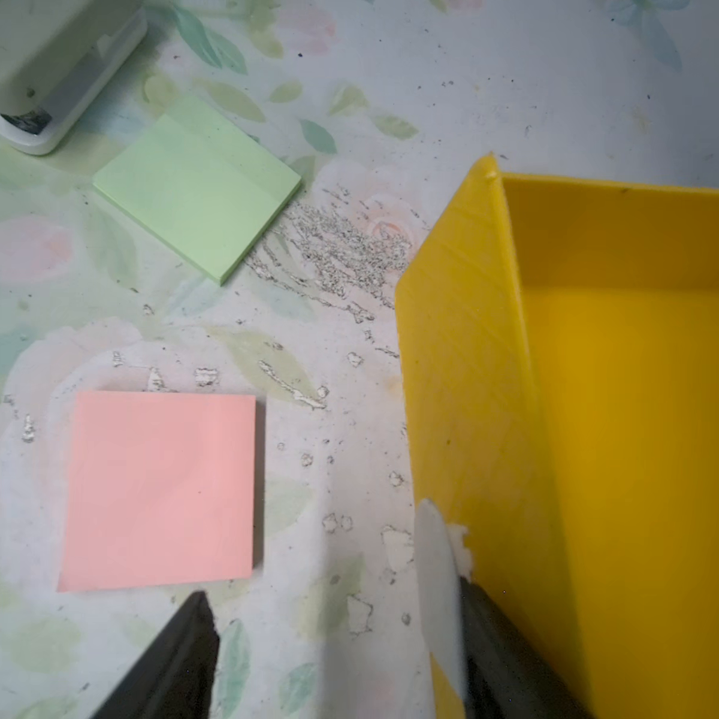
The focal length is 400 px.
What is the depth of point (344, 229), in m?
0.241
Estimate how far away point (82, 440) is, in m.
0.179
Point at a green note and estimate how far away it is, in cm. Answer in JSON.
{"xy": [196, 181], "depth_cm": 21.6}
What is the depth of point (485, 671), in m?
0.075
